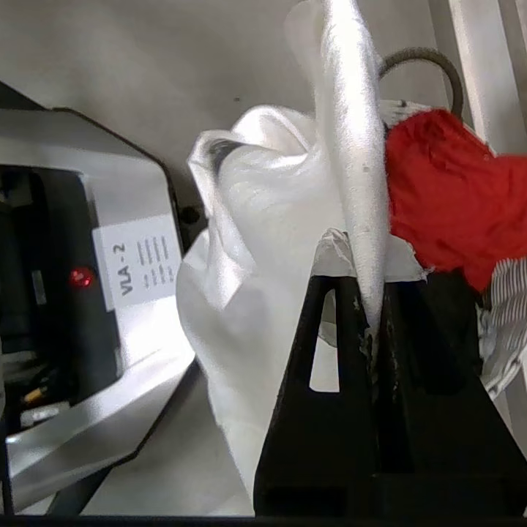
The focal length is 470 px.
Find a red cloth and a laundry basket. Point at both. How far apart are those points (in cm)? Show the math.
Red cloth: pixel (476, 200), depth ~ 50.5 cm
Laundry basket: pixel (511, 317), depth ~ 57.7 cm
Gap across the image ~ 15.0 cm
Depth gap = 57.7 - 50.5 = 7.2 cm
Straight-line distance = sqrt(gap across the image**2 + depth gap**2) = sqrt(15.0**2 + 7.2**2) = 16.6 cm
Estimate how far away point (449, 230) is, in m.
0.512
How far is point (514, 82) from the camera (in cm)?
68.5
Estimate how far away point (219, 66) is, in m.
0.870
